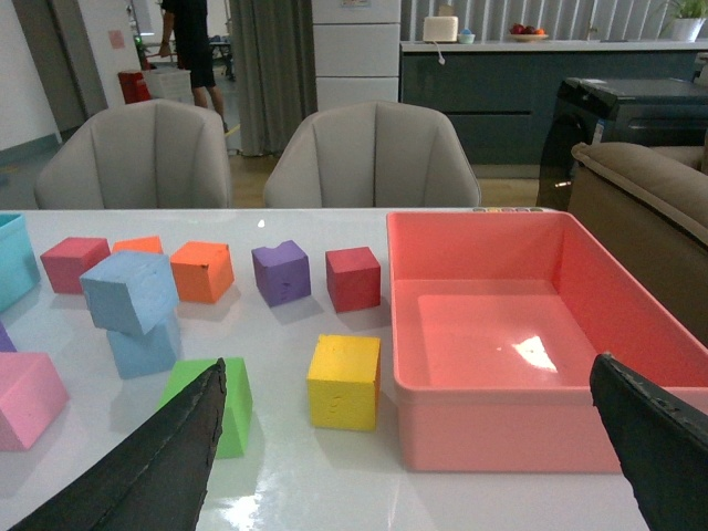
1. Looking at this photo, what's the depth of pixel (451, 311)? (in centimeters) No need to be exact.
about 57cm
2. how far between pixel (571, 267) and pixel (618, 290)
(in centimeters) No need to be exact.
about 11cm
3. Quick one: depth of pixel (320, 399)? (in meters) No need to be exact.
about 0.39m
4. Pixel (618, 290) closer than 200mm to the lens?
no
